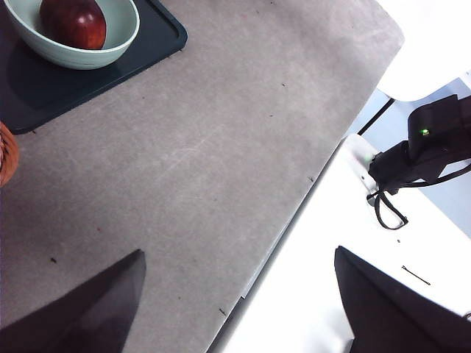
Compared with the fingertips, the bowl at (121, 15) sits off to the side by 13cm left.
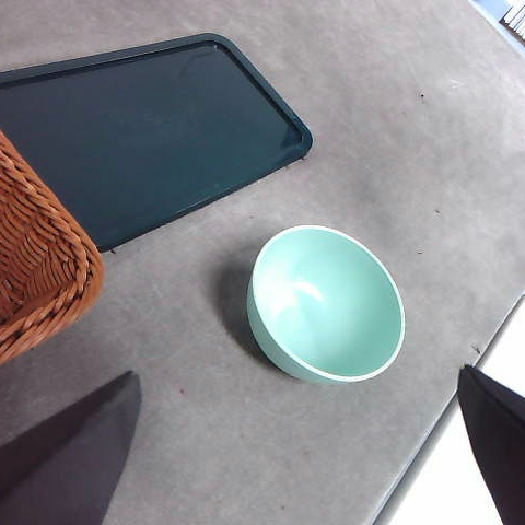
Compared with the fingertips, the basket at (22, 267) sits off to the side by 16cm left.
